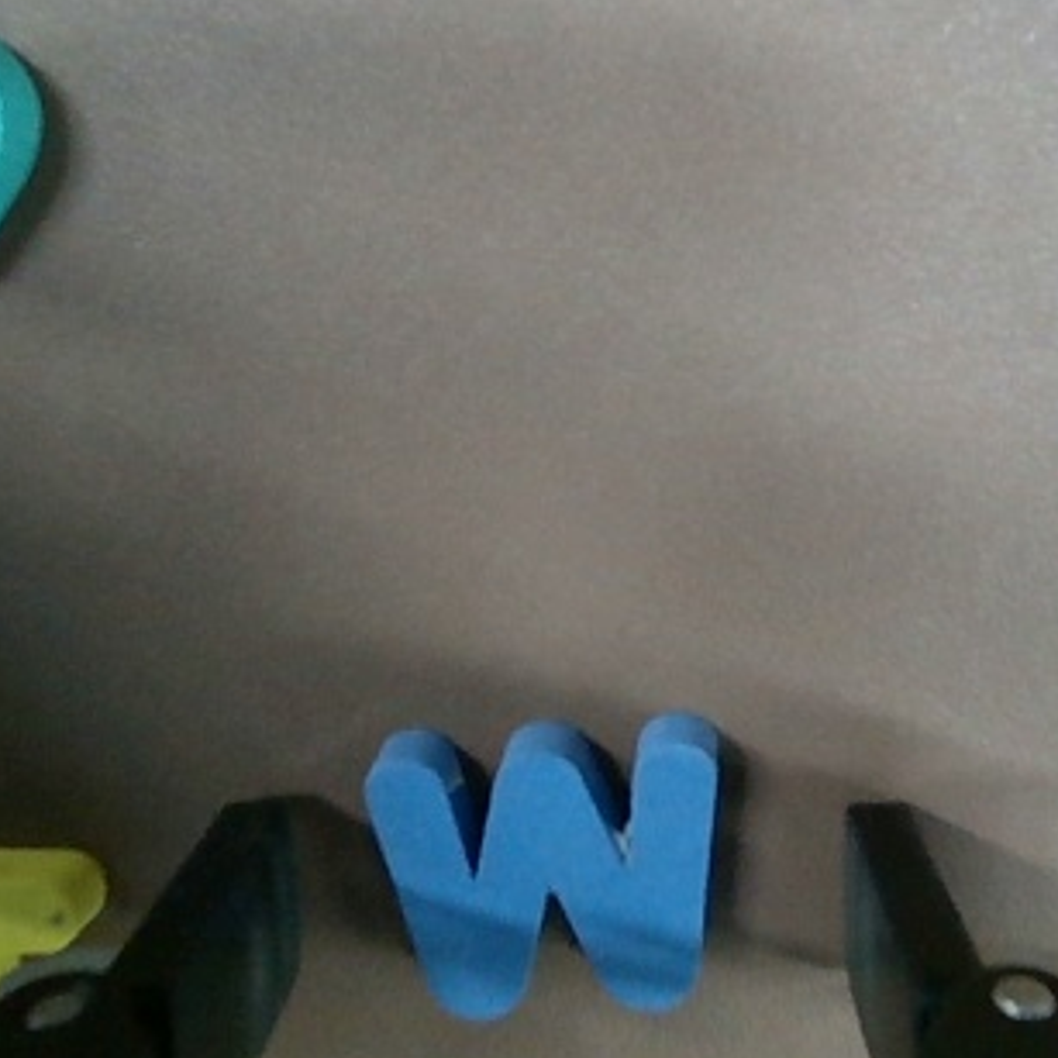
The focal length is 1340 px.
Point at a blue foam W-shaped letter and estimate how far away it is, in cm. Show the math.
Pixel: (556, 856)
Opposite edges: (391, 878), (718, 859)
Span in pixels = √((718 - 391)² + (878 - 859)²) = 328 px
Physical span ≈ 3.6 cm
Depth = focal length × physical span / span in pixels = 1340 × 3.6 / 328 = 14.7 cm
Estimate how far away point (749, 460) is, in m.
0.14
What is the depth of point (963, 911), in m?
0.15
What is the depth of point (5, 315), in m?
0.15
